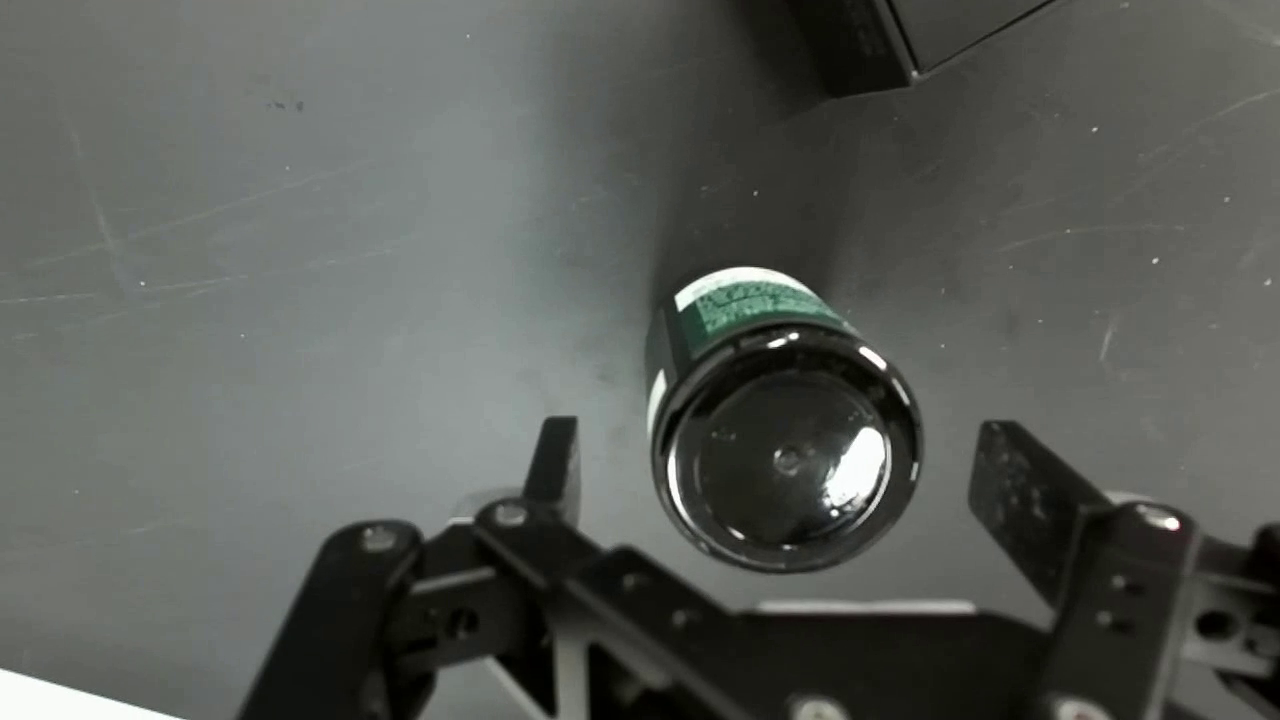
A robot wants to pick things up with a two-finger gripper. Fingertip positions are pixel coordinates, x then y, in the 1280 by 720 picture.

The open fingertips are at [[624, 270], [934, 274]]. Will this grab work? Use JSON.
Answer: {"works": false, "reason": "slips"}

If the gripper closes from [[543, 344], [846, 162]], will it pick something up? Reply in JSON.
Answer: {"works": false, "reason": "misses"}

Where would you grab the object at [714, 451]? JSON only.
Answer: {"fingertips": [[620, 480], [919, 342]]}

